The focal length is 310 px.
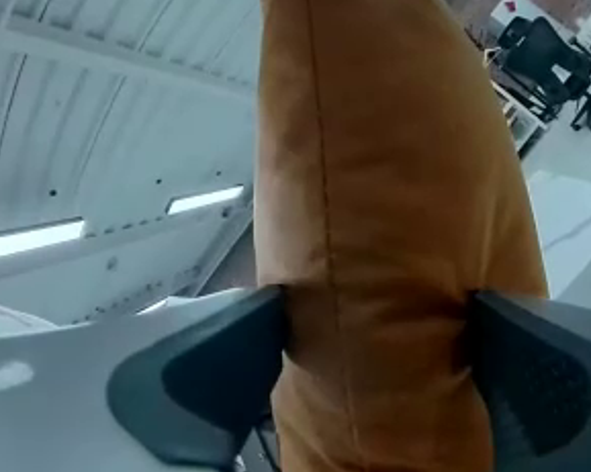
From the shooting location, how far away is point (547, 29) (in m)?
1.47

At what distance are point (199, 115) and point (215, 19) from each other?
1.06m

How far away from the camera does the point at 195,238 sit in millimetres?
5286

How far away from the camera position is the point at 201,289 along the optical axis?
6.52 m

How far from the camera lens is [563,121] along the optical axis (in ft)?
7.82

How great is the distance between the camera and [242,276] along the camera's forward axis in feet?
19.74

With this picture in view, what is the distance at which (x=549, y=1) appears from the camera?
2.38 metres

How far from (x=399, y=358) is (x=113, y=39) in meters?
2.38

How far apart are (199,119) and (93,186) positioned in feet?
3.87

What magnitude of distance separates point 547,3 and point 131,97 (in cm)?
489.9

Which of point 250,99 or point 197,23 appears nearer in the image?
point 197,23

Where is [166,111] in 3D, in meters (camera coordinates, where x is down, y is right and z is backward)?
(-1.035, -1.189, -2.638)

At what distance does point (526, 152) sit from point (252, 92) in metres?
3.25

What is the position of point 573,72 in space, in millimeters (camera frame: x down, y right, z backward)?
(-1128, 2080, -1519)

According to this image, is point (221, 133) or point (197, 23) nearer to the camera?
point (197, 23)

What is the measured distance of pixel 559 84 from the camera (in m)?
1.66

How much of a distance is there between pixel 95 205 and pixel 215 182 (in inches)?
67.02

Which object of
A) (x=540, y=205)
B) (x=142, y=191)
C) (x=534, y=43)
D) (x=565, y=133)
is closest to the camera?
(x=540, y=205)

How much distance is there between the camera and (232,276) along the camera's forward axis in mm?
6153

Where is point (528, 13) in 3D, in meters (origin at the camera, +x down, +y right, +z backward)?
(-2.594, 2.770, -2.409)

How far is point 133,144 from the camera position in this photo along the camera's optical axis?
105.63 inches

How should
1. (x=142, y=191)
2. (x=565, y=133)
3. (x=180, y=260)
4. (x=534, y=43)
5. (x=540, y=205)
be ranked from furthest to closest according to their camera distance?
1. (x=180, y=260)
2. (x=142, y=191)
3. (x=565, y=133)
4. (x=534, y=43)
5. (x=540, y=205)

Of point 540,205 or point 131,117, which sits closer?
point 540,205
